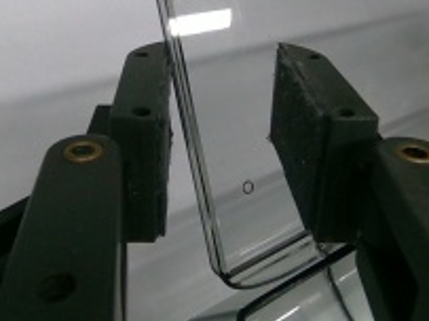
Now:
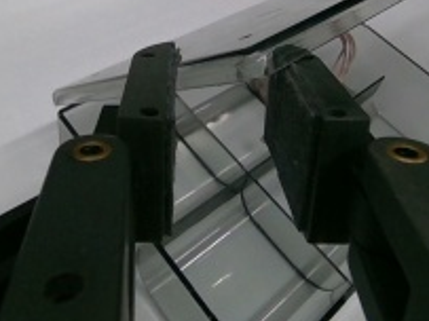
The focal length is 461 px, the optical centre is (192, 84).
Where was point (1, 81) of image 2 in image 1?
hidden
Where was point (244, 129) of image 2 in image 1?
hidden
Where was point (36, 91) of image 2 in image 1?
hidden
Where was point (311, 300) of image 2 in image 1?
out of view
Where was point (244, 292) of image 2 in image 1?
out of view
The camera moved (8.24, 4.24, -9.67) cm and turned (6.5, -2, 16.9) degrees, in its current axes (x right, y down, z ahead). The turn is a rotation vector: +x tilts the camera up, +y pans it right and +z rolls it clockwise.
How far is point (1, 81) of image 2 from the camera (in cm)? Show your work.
Match in image 1: hidden, so can't triangulate
Estimated depth ≈ 24.7 cm
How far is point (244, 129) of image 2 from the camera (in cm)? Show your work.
Match in image 1: hidden, so can't triangulate
Estimated depth ≈ 25.7 cm
